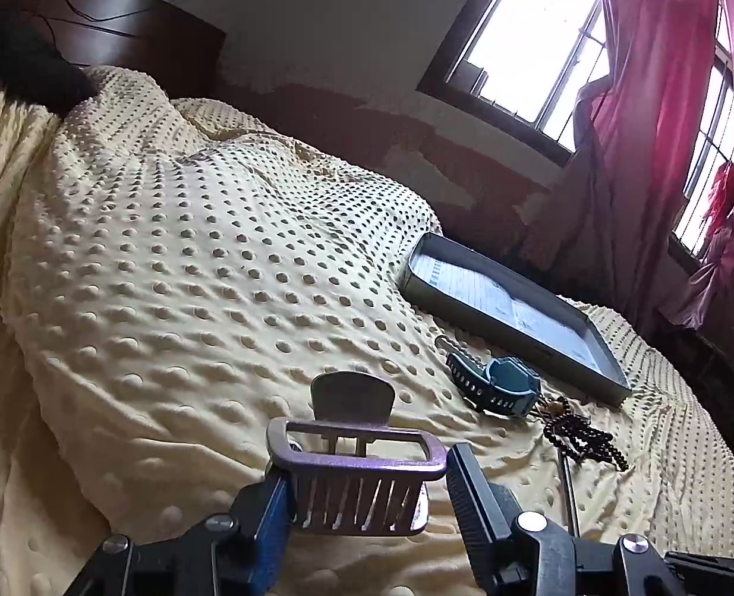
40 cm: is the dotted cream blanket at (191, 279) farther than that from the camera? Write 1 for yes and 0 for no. 0
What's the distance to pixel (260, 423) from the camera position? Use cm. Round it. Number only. 15
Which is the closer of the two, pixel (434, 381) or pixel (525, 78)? pixel (434, 381)
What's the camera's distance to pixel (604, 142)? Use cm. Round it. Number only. 118
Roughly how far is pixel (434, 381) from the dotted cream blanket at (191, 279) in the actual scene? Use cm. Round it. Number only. 17
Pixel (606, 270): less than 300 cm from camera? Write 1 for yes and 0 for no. 1
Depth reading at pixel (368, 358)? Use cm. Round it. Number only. 23
